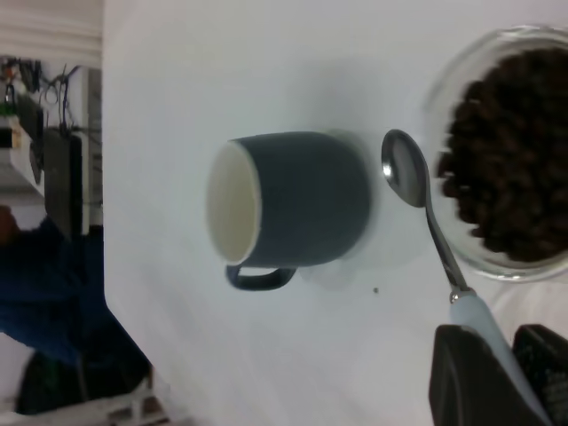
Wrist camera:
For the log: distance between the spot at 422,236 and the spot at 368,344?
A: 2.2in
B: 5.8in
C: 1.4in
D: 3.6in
D
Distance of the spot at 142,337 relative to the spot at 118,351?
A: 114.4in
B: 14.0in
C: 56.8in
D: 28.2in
C
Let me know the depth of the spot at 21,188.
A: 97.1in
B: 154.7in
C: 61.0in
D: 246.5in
A
